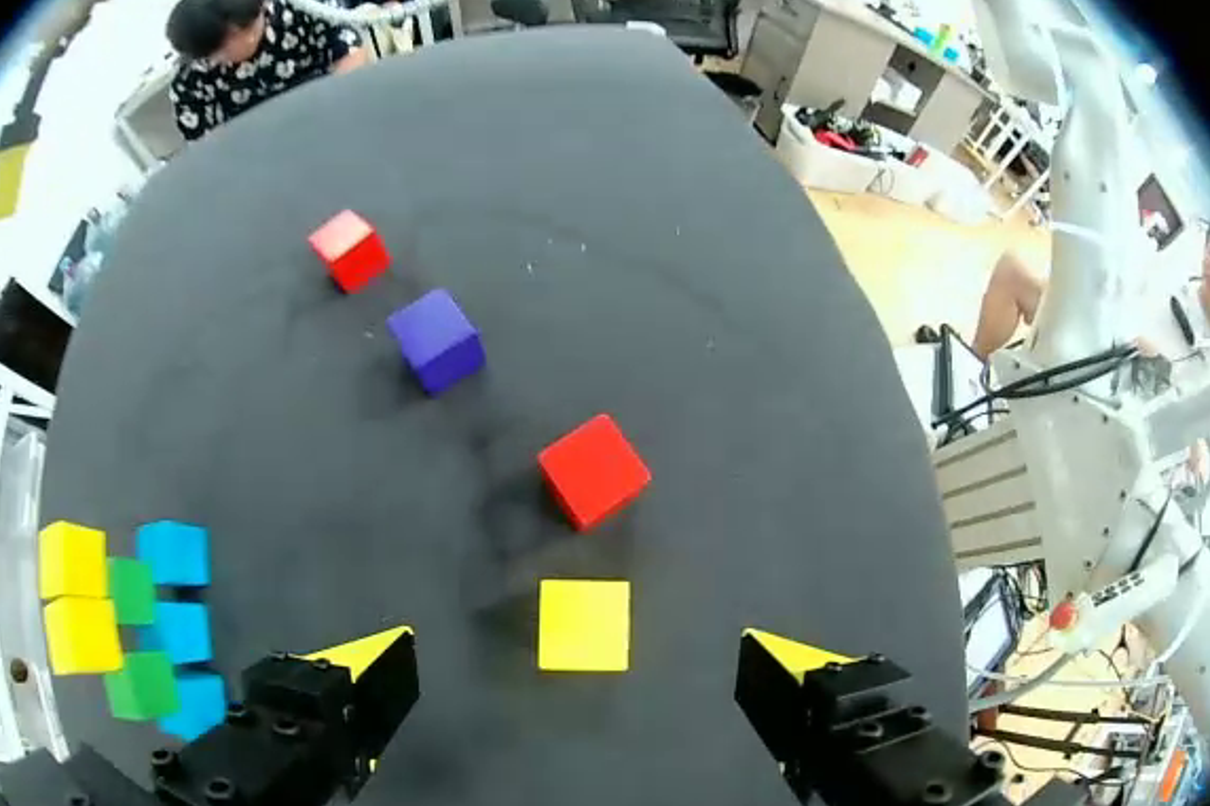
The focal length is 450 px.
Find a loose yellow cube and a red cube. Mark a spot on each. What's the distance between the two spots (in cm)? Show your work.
Loose yellow cube: pixel (582, 627), depth ≈ 14.1 cm
Red cube: pixel (595, 470), depth ≈ 15.4 cm
Offset in the image plane ≈ 5.2 cm
Depth offset = 15.4 - 14.1 = 1.3 cm
Straight-line distance = √(offset in the image plane² + depth offset²) = √(5.2² + 1.3²) = 5.4 cm
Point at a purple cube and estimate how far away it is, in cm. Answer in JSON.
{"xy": [434, 343], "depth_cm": 16.6}
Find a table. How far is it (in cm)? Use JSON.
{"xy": [768, 339], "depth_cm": 20.6}
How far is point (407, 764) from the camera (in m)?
0.152
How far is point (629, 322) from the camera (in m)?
0.205
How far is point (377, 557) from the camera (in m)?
0.174
